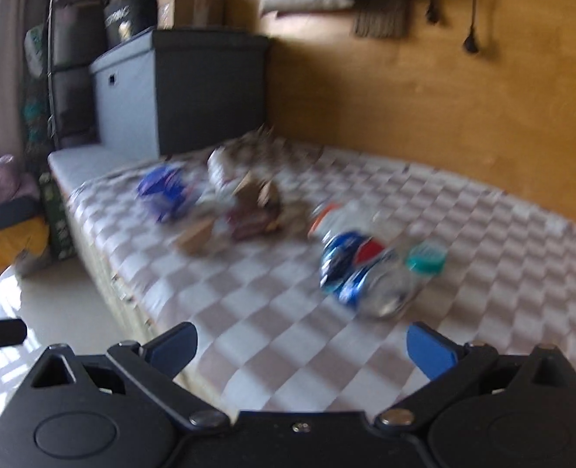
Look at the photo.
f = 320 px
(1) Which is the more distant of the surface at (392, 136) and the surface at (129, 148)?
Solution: surface at (129, 148)
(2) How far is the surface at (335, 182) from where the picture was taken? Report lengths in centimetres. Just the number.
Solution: 66.4
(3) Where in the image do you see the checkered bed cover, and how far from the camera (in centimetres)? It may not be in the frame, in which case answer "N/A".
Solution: (280, 321), 30.8 centimeters
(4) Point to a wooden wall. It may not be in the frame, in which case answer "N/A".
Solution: (494, 86)
